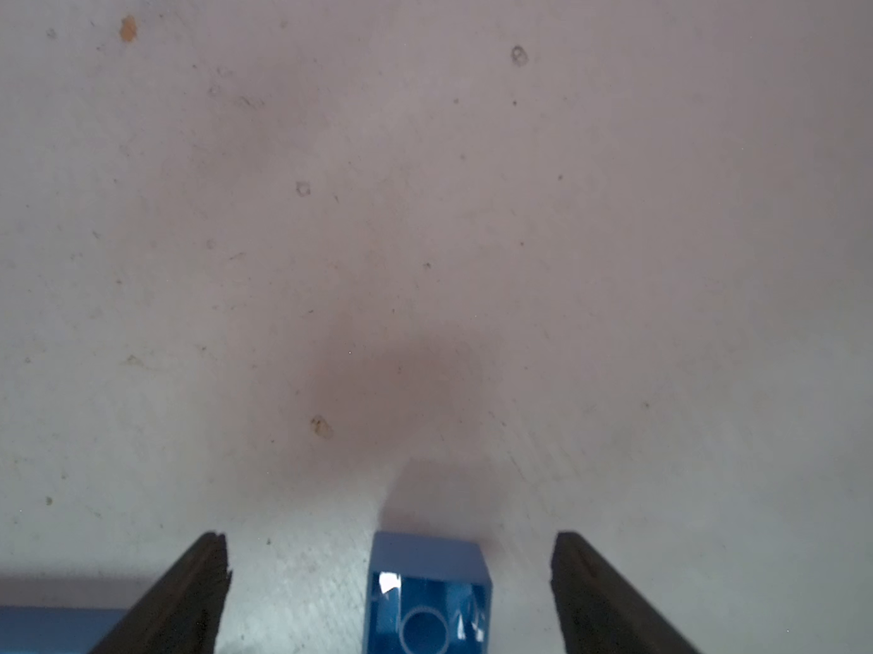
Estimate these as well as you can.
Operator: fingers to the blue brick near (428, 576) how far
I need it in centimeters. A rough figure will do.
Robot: 2 centimeters
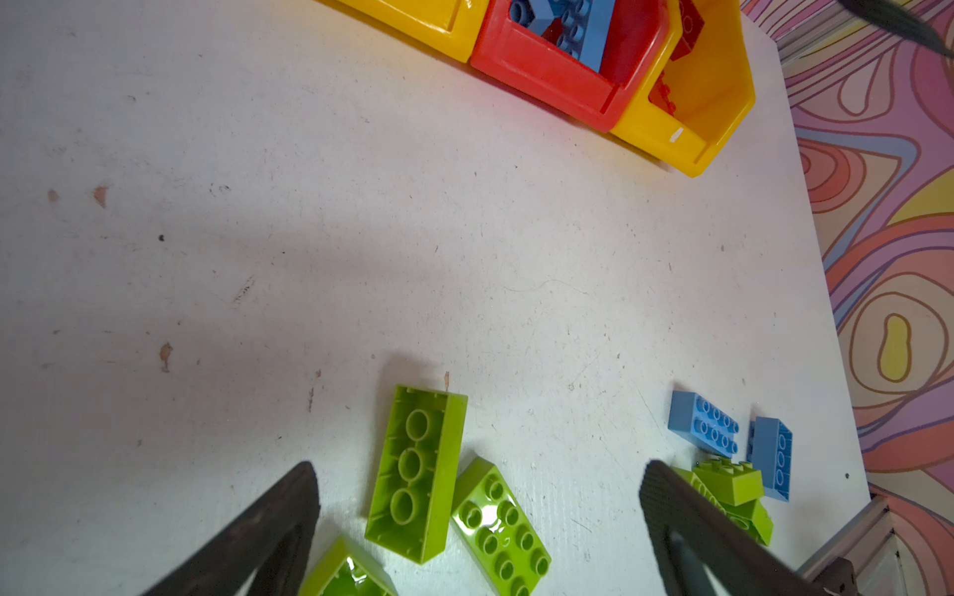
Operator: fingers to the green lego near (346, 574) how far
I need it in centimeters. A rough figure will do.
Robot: 9 centimeters
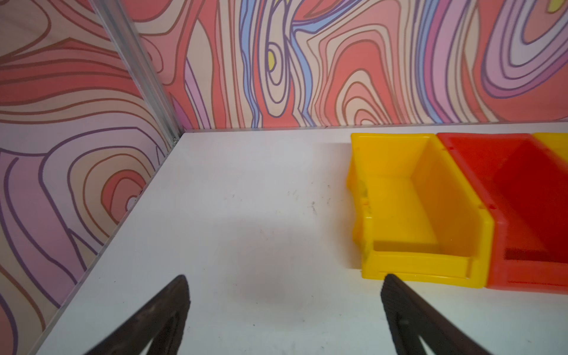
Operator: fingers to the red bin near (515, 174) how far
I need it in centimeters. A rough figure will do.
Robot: 37 centimeters
